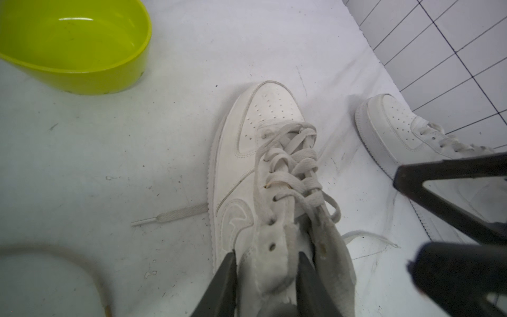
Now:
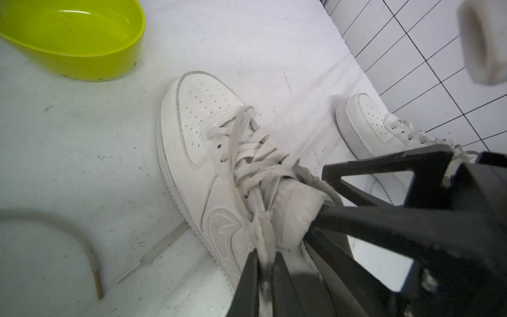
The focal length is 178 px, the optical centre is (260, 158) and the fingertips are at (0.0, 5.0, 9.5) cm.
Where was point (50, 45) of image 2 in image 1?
[53, 62]
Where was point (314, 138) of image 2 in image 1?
[333, 144]
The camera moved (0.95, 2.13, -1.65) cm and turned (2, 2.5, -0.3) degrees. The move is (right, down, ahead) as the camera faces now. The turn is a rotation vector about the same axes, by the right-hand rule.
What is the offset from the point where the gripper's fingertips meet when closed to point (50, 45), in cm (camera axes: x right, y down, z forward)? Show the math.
Match in image 1: (53, 62)
Lens distortion: small, but non-square pixels can throw off triangulation
Depth ≈ 17.0 cm
Right of the camera ≈ -20.1 cm
Down from the camera ≈ -10.1 cm
From the fingertips = (right, down, depth) − fingertips = (-20.1, -10.1, 17.0) − (0.0, 5.0, 9.5) = (-20.1, -15.1, 7.5) cm
If I closed now, would that point be between the fingertips? no
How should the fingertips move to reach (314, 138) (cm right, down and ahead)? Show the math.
Match in image 1: (333, 144)
Lens distortion: small
Without the rotation = (333, 144) rotated by (-2, -2.5, 0.3) degrees = (324, 151)
Disparity in y = 151 − 138 = 13 px
Pixels from centre = 151 − 158 = -7 px
Depth = (focal length × move down − pixels from centre × move ahead) ÷ disparity = (178 × 2.13 − (-7) × (-1.65)) ÷ 13 = (379.14 − 11.55) ÷ 13 = 367.59 ÷ 13 = 28.3 cm
Right of the camera = (x − centre x) × depth ÷ focal length = (314 − 260) × 28.3 ÷ 178 = 8.6 cm
Down from the camera = (y − centre y) × depth ÷ focal length = (138 − 158) × 28.3 ÷ 178 = -3.2 cm
From the fingertips = (right, down, depth) − fingertips = (8.6, -3.2, 28.3) − (0.0, 5.0, 9.5) = (8.6, -8.2, 18.8) cm
If I closed now, would that point be between the fingertips? no
